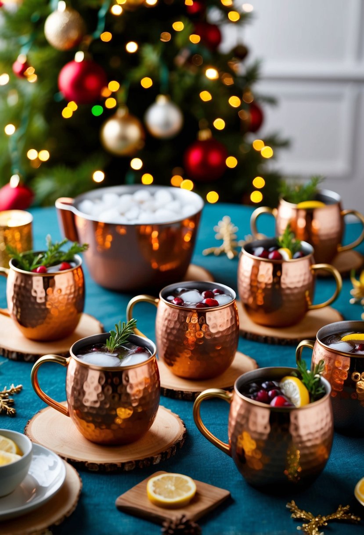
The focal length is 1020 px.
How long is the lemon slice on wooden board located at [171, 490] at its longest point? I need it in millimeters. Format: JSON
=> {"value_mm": 44}
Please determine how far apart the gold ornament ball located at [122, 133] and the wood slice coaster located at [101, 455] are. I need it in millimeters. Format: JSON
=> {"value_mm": 1015}
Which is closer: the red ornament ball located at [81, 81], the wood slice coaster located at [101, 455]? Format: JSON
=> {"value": "wood slice coaster"}
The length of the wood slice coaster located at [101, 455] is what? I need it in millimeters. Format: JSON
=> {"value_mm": 152}
